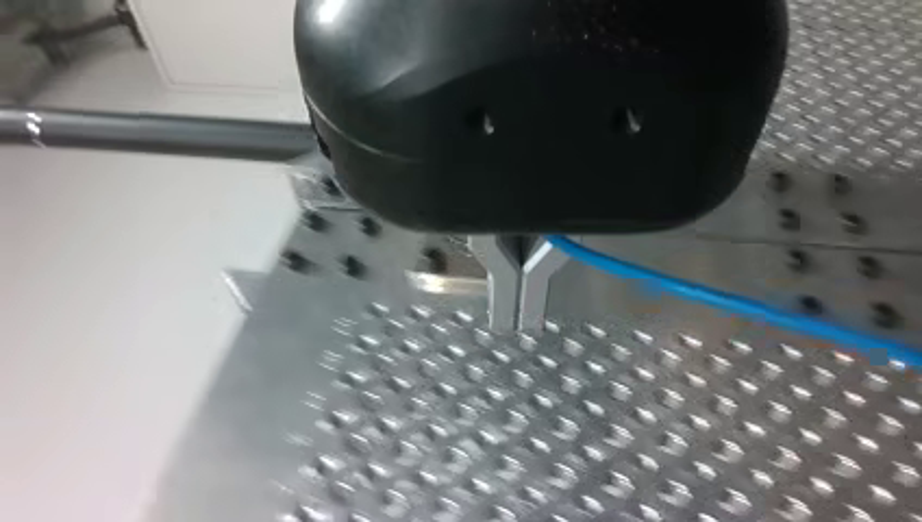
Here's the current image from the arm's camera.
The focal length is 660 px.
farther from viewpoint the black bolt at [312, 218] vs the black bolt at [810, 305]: the black bolt at [312, 218]
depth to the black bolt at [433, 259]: 0.322 m
